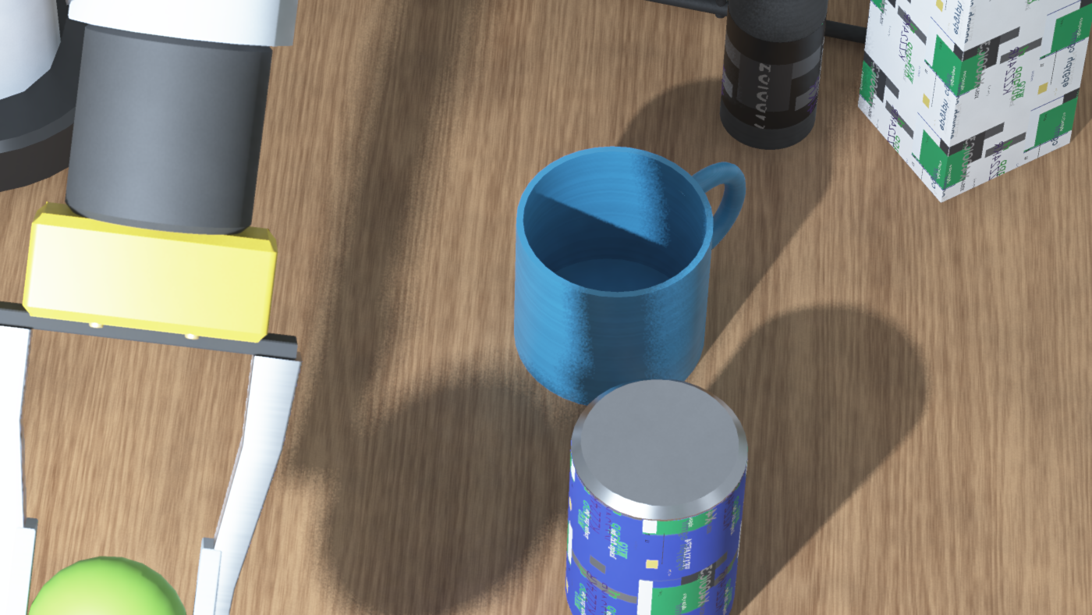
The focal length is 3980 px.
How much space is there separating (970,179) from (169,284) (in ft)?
1.938

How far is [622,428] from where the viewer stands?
166.2cm

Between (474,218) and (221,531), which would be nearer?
(221,531)

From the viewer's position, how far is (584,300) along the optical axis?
1.750 meters

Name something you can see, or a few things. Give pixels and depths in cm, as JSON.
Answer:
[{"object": "can", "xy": [655, 502], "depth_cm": 163.8}]

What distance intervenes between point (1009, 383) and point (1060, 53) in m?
0.158

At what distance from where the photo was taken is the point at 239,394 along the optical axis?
1.808 meters

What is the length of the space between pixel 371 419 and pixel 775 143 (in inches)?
9.87

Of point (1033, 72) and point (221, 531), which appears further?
point (1033, 72)

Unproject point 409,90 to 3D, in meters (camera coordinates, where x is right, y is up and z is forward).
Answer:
(-0.066, 0.105, 1.926)

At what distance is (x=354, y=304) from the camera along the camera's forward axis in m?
1.842

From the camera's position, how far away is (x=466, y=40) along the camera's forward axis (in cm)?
194.7

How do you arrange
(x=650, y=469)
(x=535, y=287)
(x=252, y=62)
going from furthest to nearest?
(x=535, y=287) > (x=650, y=469) > (x=252, y=62)

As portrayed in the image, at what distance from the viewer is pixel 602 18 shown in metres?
1.959

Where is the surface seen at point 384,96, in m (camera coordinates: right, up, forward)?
(-0.078, 0.102, 1.924)

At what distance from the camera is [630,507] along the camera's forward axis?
1.638 meters

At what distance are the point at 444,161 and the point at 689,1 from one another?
15.5 cm

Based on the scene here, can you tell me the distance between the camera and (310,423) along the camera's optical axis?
179.8 cm
